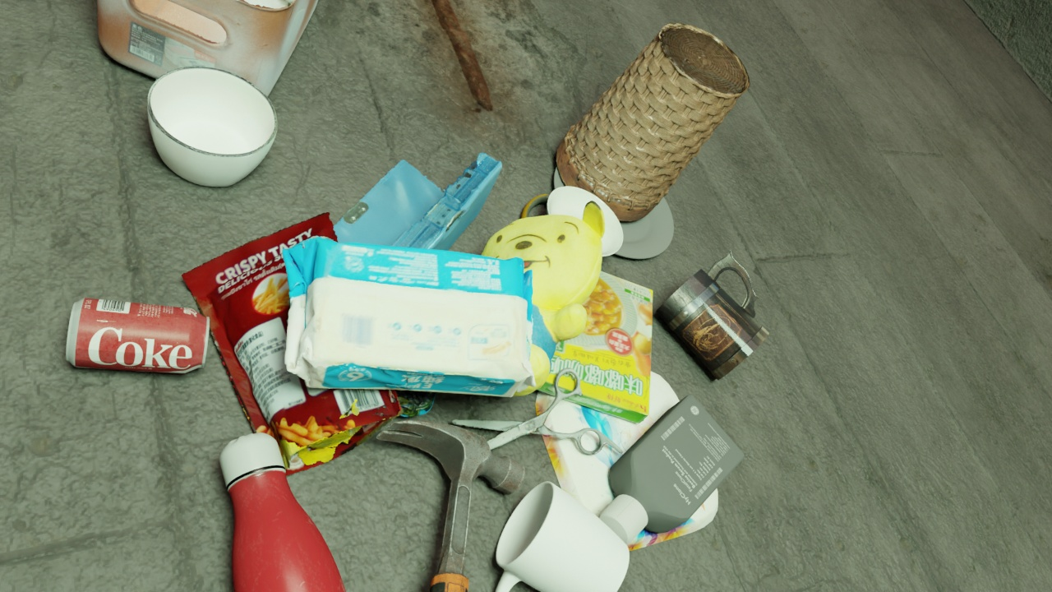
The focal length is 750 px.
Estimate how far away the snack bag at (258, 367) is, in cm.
63.5
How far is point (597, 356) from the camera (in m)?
0.793
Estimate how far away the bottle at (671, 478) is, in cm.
72.9
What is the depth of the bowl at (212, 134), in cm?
73.0
